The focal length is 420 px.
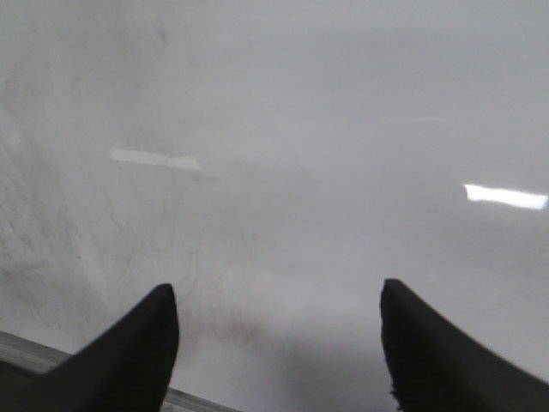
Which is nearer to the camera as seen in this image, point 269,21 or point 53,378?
point 53,378

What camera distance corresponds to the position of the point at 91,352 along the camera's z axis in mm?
81

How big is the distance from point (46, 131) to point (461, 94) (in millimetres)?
237

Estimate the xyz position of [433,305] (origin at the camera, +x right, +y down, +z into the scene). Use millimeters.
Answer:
(75, 52, 203)

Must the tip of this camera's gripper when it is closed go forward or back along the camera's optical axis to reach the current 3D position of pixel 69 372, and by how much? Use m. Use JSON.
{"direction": "back", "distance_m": 0.043}

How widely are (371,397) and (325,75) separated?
6.54 inches

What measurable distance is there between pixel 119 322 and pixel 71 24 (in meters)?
0.21

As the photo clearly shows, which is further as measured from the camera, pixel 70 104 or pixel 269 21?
pixel 70 104

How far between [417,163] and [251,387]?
15.6 centimetres

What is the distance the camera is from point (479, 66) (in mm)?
179

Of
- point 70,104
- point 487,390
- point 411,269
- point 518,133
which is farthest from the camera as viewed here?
point 70,104

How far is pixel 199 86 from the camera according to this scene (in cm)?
22.5

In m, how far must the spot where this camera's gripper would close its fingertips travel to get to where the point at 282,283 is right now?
0.11

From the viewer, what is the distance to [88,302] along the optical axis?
273mm

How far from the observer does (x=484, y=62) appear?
0.586 feet

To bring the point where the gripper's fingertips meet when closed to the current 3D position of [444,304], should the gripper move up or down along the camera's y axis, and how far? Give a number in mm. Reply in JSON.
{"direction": "down", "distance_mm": 19}

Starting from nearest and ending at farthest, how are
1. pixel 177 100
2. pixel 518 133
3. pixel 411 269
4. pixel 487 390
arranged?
pixel 487 390, pixel 518 133, pixel 411 269, pixel 177 100

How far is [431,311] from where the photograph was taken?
9.6 centimetres

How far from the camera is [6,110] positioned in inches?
10.66

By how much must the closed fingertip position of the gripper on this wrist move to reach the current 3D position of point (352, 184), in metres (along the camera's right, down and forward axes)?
(0.036, -0.038, 0.089)

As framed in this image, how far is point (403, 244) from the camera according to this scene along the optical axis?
0.20 metres

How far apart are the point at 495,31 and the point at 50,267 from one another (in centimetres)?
28.5

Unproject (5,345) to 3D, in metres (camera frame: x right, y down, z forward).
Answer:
(-0.193, 0.105, 0.300)

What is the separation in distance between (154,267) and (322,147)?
12.5 cm

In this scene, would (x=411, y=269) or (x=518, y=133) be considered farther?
(x=411, y=269)

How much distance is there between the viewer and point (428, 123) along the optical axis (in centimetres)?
19.0

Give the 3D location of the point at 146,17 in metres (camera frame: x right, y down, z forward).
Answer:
(-0.071, -0.097, 0.229)
